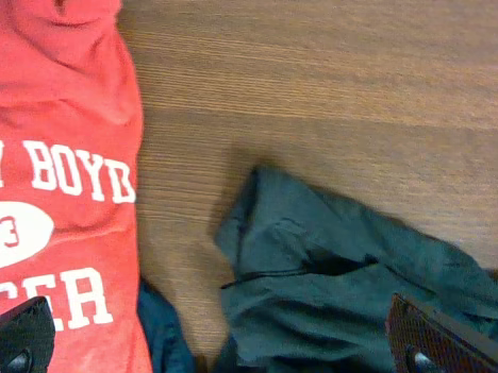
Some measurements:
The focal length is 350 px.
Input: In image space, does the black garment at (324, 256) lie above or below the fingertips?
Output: above
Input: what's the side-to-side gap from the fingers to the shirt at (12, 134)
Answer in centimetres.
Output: 17.8 cm to the left
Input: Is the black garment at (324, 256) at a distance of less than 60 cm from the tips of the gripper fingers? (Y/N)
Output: Y
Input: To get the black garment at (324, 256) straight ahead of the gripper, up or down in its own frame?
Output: down
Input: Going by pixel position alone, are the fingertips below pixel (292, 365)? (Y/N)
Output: N
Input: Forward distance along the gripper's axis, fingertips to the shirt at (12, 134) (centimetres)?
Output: about 21.1 cm
